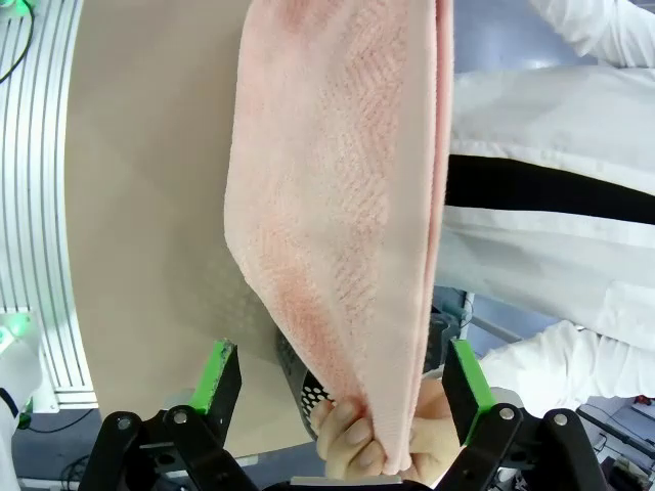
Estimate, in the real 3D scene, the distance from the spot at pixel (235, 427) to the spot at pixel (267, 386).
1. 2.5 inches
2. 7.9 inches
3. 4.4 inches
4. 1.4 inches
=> 3
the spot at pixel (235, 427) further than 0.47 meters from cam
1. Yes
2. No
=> 1
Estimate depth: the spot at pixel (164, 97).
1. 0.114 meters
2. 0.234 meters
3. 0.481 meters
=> 3
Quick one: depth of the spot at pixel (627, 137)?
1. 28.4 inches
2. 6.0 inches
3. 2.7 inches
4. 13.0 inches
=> 4
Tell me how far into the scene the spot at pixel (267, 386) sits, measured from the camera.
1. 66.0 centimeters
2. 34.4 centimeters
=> 1
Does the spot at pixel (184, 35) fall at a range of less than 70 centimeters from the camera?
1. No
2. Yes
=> 2
